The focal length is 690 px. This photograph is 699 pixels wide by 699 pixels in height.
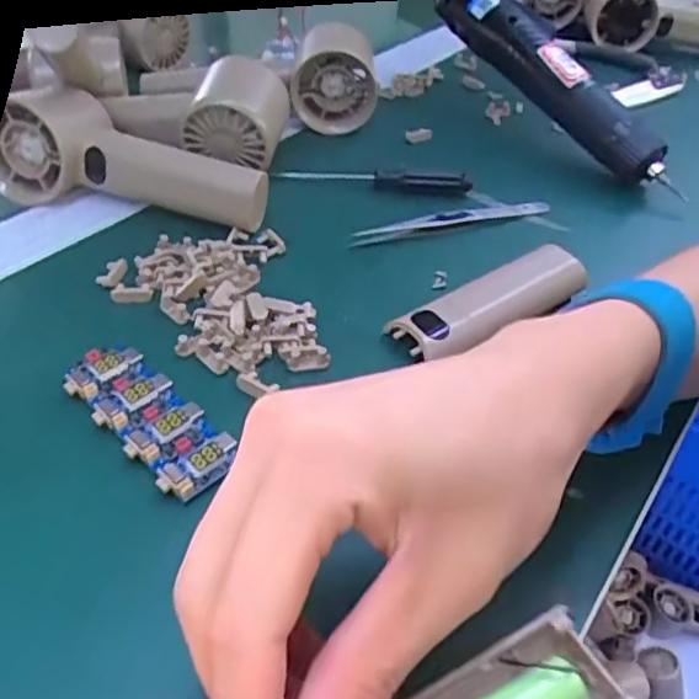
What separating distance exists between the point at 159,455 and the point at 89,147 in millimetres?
195

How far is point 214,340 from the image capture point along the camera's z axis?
31.1 cm

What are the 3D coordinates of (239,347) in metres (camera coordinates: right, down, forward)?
(-0.050, -0.001, 0.315)

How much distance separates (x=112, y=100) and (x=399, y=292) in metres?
0.240

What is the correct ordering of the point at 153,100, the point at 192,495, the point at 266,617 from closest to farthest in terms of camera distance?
the point at 266,617
the point at 192,495
the point at 153,100

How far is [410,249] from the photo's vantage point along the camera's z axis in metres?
0.378

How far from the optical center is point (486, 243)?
40.3 cm

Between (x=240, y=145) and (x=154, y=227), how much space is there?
0.070 metres

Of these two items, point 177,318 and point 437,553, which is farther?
point 177,318

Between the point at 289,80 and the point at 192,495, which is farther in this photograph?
the point at 289,80

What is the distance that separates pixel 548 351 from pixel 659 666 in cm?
80.6

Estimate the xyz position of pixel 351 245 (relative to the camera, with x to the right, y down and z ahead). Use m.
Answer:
(0.001, -0.058, 0.384)

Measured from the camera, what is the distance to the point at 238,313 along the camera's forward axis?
1.057 feet

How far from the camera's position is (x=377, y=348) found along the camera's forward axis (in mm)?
326

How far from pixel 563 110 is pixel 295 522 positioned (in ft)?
1.330

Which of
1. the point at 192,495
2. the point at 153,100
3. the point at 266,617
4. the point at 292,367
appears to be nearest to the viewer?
the point at 266,617

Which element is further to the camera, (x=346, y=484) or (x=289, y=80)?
(x=289, y=80)

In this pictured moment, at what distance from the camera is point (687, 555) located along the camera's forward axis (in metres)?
0.962

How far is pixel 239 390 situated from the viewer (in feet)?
0.981

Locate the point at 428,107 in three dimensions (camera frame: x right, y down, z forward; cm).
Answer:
(5.9, -17.9, 51.3)

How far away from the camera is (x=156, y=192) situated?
1.245ft

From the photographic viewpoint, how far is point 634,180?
1.474 ft
